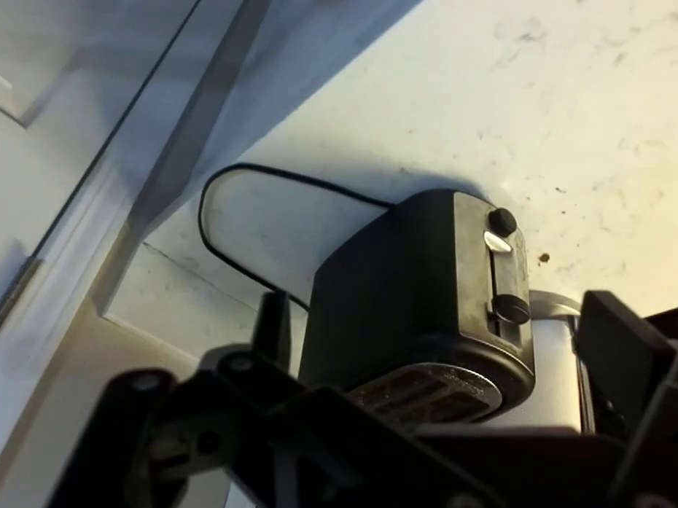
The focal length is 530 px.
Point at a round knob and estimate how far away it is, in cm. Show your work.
Location: (511, 308)
Edges: (491, 302), (529, 314)
Apparent size = √((529 - 491)² + (314 - 302)²) = 40 px
Real size ≈ 3.3 cm
Distance from the camera = focal length · real size / apparent size = 530 · 3.3 / 40 = 43.7 cm
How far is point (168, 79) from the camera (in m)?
0.849
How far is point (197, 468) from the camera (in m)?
0.115
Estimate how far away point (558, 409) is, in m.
0.596
